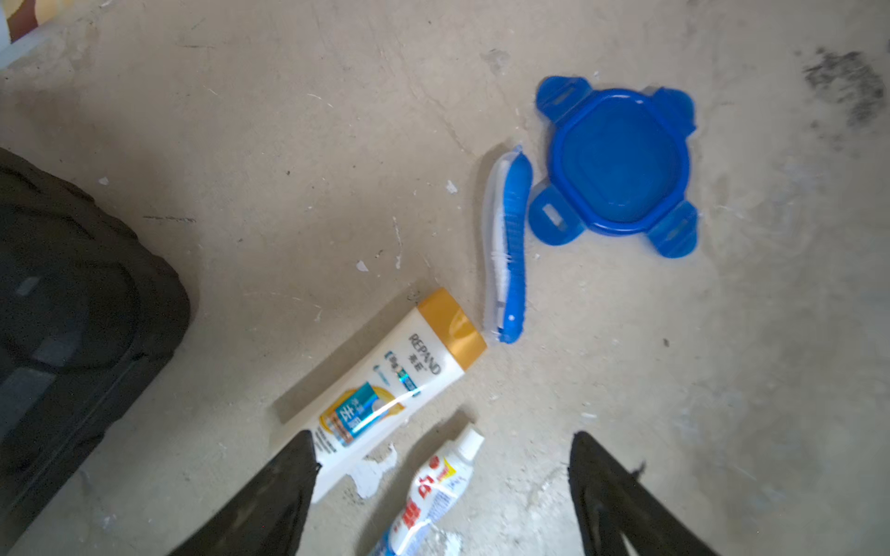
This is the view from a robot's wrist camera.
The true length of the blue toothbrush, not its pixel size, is 10.4 centimetres.
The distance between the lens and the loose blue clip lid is 19.3 centimetres.
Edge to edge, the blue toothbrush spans 2.5 centimetres.
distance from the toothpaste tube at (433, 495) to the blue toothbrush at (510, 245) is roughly 13.4 centimetres
